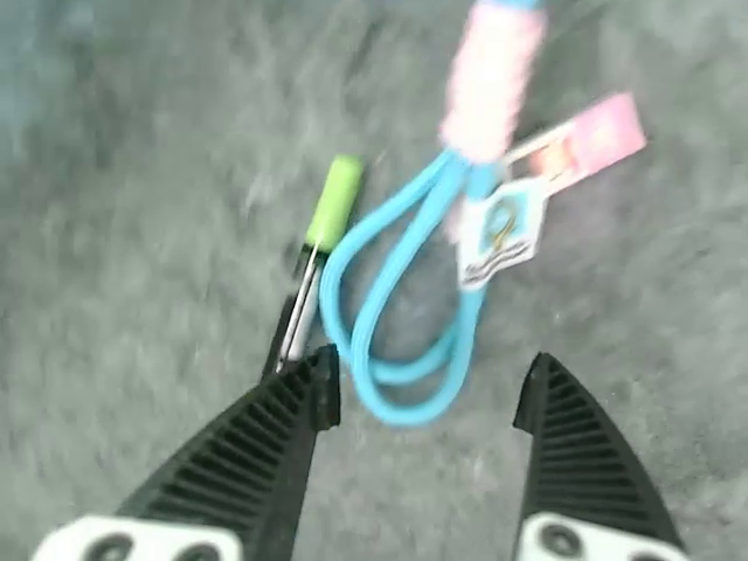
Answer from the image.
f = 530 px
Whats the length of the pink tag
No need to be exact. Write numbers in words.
three centimetres
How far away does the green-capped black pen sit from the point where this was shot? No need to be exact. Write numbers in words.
fifteen centimetres
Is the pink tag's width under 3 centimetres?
yep
